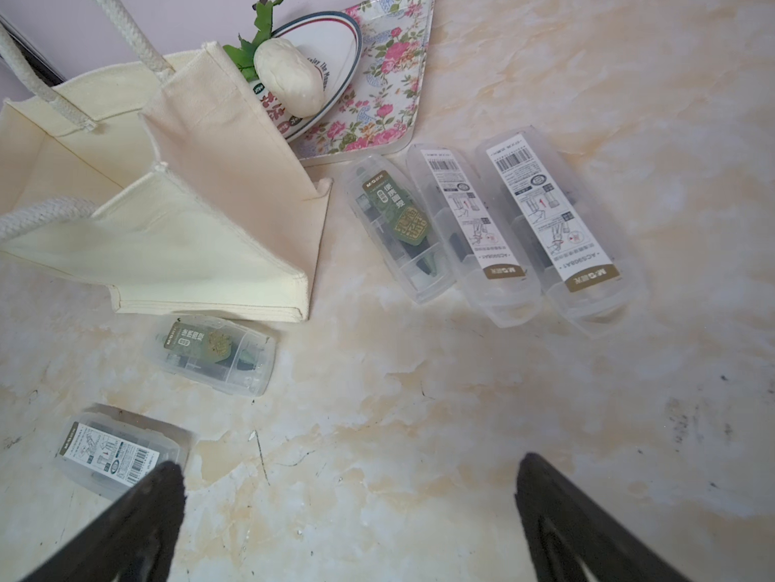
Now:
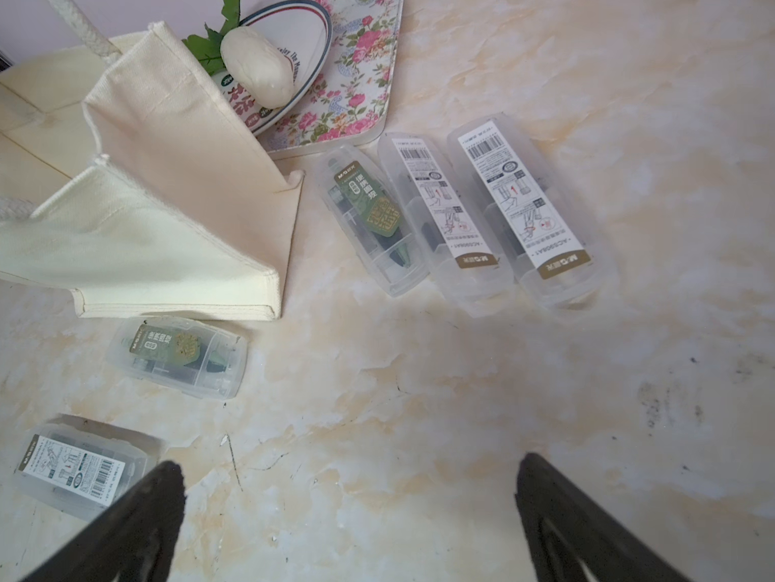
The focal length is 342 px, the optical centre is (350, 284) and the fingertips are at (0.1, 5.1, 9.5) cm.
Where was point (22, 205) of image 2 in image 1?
[85, 205]
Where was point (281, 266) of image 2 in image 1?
[310, 270]
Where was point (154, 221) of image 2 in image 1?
[198, 223]
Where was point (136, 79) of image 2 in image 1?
[187, 93]
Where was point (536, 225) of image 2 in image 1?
[564, 238]
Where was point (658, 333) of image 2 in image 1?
[688, 350]
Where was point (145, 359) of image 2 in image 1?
[178, 355]
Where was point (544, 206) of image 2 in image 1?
[572, 220]
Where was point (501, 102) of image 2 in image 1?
[530, 114]
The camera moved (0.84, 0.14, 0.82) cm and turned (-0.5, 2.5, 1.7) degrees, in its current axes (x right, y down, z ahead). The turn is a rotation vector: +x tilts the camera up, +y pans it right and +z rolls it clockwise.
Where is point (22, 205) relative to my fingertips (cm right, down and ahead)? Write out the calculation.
In image 1: (85, 205)
Lens distortion: small
Corrected for the turn = (85, 205) rotated by (0.5, -2.5, -1.7) degrees = (57, 207)
Disparity in x = 57 - 22 = 35 px
Pixels from centre = 57 - 350 = -293 px
Depth = (focal length · move right - pixels from centre · move ahead) / disparity = (342 · 0.84 - (-293) · 0.82) / 35 = (287.28 - (-240.26)) / 35 = 527.54 / 35 = 15.1 cm
Right of the camera ≈ -14.5 cm
Down from the camera ≈ -3.2 cm
From the fingertips = (right, down, depth) - fingertips = (-14.5, -3.2, 15.1) - (0.1, 5.1, 9.5) = (-14.6, -8.3, 5.6) cm
Between the fingers? no
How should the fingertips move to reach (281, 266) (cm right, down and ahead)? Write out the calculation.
In image 1: (310, 270)
Lens distortion: small
Corrected for the turn = (310, 270) rotated by (0.5, -2.5, -1.7) degrees = (294, 268)
Disparity in x = 294 - 281 = 13 px
Pixels from centre = 294 - 350 = -56 px
Depth = (focal length · move right - pixels from centre · move ahead) / disparity = (342 · 0.84 - (-56) · 0.82) / 13 = (287.28 - (-45.92)) / 13 = 333.2 / 13 = 25.6 cm
Right of the camera = (x - centre x) · depth / focal length = (281 - 350) · 25.6 / 342 = -5.2 cm
Down from the camera = (y - centre y) · depth / focal length = (266 - 284) · 25.6 / 342 = -1.3 cm
From the fingertips = (right, down, depth) - fingertips = (-5.2, -1.3, 25.6) - (0.1, 5.1, 9.5) = (-5.3, -6.4, 16.1) cm
Between the fingers? no
